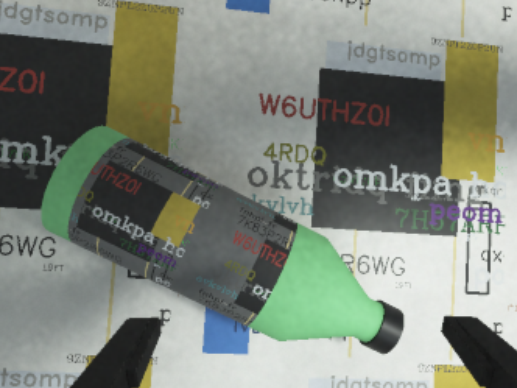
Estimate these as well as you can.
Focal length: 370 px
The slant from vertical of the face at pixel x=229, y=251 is 87 degrees.
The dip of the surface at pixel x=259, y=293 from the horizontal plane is 19 degrees.
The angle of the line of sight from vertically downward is 8 degrees.
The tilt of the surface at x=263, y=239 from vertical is 63 degrees.
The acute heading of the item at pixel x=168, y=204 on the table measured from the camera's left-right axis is 27 degrees.
